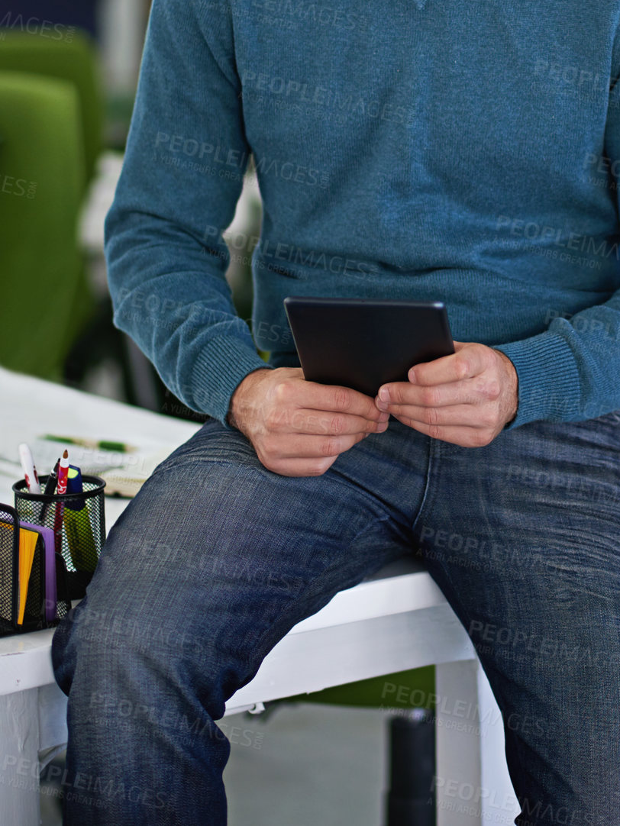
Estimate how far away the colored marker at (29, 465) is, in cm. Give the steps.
Opposite edges: (22, 443), (35, 493)
Actual size across the view ≈ 4.0 cm
Size in pixels = √((35 − 22)² + (493 − 443)²) = 52 px
Focal length ≈ 3390 px
Depth = focal length × actual size ÷ size in pixels = 3390 × 4.0 ÷ 52 = 260.8 cm
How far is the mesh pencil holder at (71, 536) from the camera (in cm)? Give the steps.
Opposite edges: (55, 475), (60, 619)
Actual size across the view ≈ 11.0 cm
Size in pixels = √((60 − 55)² + (619 − 475)²) = 144 px
Depth = focal length × actual size ÷ size in pixels = 3390 × 11.0 ÷ 144 = 259.0 cm
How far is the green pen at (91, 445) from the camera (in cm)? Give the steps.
Opposite edges: (35, 440), (136, 450)
Actual size across the view ≈ 8.4 cm
Size in pixels = √((136 − 35)² + (450 − 440)²) = 101 px
Depth = focal length × actual size ÷ size in pixels = 3390 × 8.4 ÷ 101 = 281.9 cm
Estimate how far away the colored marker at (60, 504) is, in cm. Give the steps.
Opposite edges: (64, 450), (56, 552)
Actual size across the view ≈ 7.8 cm
Size in pixels = √((64 − 56)² + (552 − 450)²) = 102 px
Depth = focal length × actual size ÷ size in pixels = 3390 × 7.8 ÷ 102 = 259.2 cm
